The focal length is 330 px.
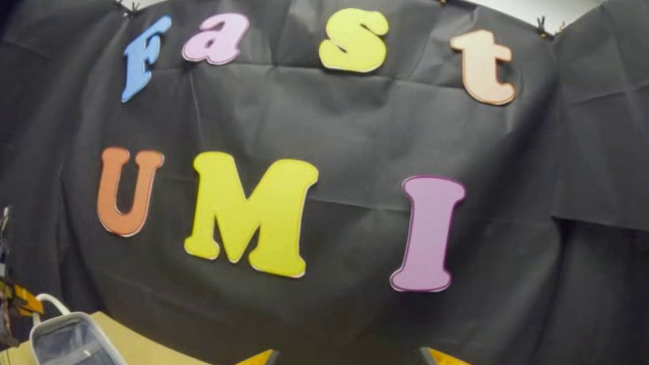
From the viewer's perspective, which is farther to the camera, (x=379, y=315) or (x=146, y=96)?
(x=146, y=96)

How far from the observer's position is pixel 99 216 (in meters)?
0.91

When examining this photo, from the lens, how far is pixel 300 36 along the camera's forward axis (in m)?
0.86

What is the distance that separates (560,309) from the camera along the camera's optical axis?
2.222 ft

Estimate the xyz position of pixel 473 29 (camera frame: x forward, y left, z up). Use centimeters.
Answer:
(86.0, -47.0, 58.5)

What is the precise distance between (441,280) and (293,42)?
83.9 cm

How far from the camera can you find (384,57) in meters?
0.84

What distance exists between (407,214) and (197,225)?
0.54 metres

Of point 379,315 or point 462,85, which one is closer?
point 379,315

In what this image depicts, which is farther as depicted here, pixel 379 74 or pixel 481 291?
pixel 379 74

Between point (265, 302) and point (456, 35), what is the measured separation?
1.04 metres

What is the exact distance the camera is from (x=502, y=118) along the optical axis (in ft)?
2.53

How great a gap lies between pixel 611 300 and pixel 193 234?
3.765 feet

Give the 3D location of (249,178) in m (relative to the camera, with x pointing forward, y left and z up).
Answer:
(0.798, 0.191, 0.014)

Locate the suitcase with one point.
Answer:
(79,363)

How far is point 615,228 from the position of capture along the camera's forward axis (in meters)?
0.58

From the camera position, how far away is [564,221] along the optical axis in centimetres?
75.8

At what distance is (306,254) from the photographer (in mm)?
746
